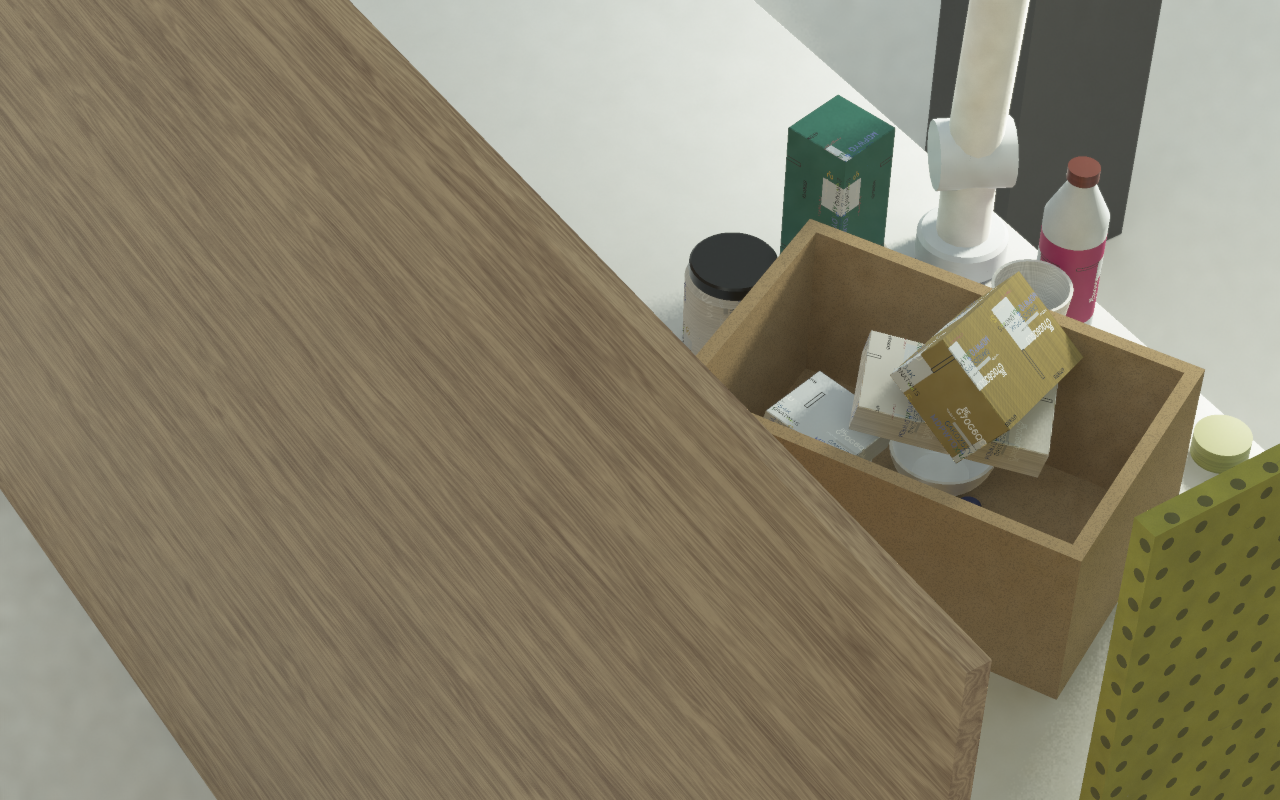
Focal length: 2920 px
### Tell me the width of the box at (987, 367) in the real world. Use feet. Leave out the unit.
0.3

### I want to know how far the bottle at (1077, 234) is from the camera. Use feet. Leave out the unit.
8.8

